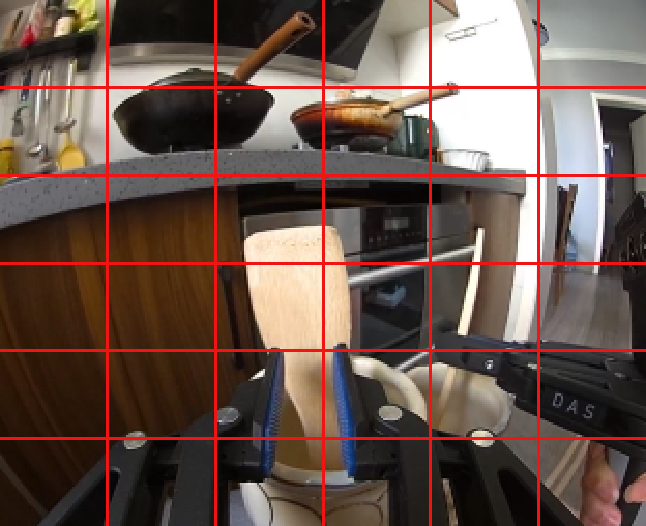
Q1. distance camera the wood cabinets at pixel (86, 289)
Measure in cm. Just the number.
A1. 27

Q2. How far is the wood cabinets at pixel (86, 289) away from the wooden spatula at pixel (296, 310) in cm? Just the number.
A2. 29

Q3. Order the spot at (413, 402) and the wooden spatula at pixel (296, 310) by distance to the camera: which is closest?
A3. spot at (413, 402)

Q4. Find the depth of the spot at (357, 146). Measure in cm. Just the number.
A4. 77

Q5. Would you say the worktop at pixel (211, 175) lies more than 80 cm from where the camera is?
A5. no

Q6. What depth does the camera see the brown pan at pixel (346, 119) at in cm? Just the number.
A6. 69

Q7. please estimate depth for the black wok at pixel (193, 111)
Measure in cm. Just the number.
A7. 46

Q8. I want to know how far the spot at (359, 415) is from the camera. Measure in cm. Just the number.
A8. 8

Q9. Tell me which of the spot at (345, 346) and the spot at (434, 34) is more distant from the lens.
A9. spot at (434, 34)

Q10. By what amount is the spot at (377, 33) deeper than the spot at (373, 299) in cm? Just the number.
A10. 60

